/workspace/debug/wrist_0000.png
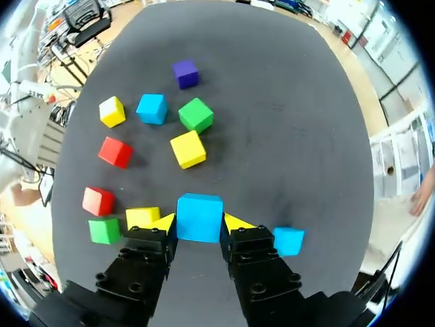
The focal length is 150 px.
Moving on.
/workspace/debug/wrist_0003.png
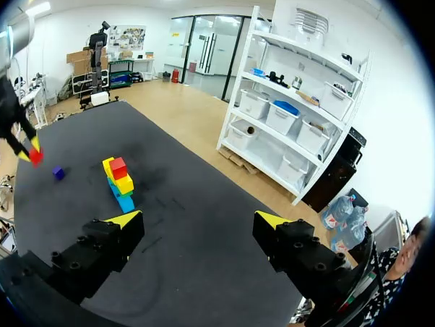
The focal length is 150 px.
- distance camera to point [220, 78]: 3.233 m
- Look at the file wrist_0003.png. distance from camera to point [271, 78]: 1.319 m
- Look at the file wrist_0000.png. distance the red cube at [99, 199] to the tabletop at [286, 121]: 0.273 m
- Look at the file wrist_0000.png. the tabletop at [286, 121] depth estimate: 0.207 m
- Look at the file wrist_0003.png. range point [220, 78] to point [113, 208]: 3.642 m
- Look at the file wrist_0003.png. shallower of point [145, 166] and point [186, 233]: Point [186, 233]
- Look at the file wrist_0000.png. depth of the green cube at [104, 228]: 0.130 m
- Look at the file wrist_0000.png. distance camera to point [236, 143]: 0.194 m
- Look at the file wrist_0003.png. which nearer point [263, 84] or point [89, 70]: Point [263, 84]
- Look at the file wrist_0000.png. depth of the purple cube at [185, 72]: 0.181 m
